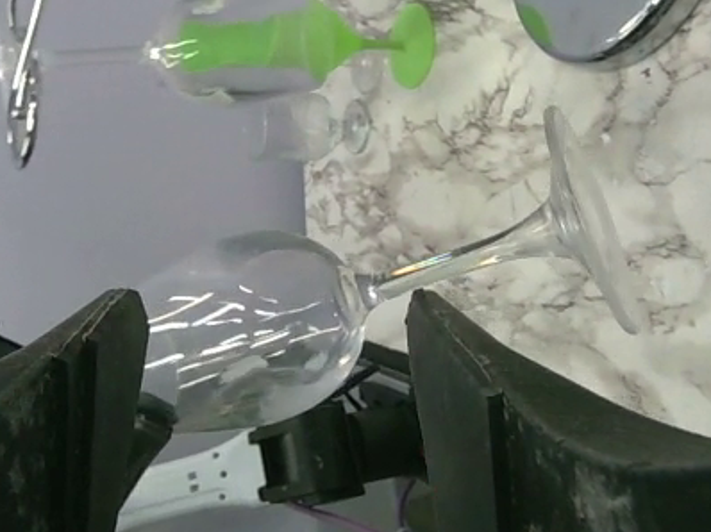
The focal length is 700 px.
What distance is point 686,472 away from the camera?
4.4 cm

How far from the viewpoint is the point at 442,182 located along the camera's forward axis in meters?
0.597

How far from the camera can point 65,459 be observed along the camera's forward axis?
0.315ft

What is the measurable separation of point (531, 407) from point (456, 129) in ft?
1.660

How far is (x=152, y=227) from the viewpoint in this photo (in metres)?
0.830

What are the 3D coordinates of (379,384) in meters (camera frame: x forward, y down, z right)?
(0.715, 0.118, 0.023)

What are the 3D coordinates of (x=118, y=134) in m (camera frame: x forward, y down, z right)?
(0.806, -0.156, -0.282)

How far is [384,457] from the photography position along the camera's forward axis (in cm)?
61.9

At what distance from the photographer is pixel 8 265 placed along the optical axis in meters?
0.759

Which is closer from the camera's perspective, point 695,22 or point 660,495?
point 660,495

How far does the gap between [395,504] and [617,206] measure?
410 millimetres

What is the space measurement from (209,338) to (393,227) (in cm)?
45.1

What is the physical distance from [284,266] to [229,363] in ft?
0.122

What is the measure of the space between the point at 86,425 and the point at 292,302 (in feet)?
0.421

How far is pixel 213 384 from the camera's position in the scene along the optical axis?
23.8cm

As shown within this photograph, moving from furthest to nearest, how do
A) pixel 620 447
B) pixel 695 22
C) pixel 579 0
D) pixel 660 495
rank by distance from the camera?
pixel 579 0
pixel 695 22
pixel 620 447
pixel 660 495

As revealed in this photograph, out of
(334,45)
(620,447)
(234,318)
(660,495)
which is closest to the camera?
(660,495)

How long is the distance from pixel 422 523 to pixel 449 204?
0.304 meters

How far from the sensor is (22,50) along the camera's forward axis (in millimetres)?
267

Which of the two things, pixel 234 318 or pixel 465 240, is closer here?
pixel 234 318

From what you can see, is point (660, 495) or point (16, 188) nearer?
point (660, 495)

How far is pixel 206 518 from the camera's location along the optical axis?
88.0cm

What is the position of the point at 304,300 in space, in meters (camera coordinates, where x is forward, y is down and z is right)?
(0.231, 0.011, -0.017)
